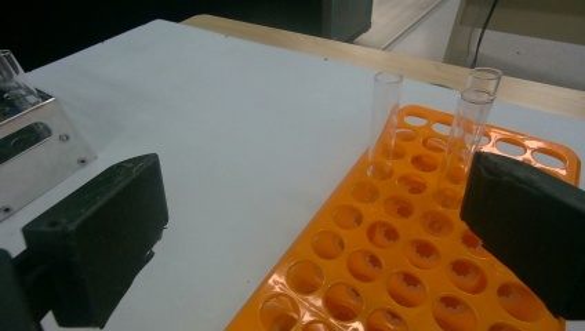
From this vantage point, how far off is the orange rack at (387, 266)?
The orange rack at (387, 266) appears at a camera distance of 15.6 cm.
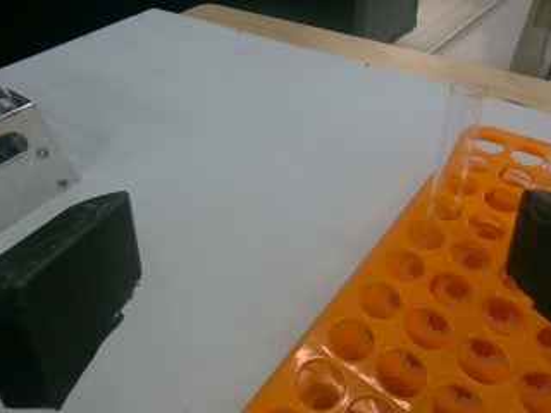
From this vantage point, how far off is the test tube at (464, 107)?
The test tube at (464, 107) appears at a camera distance of 15.7 cm.
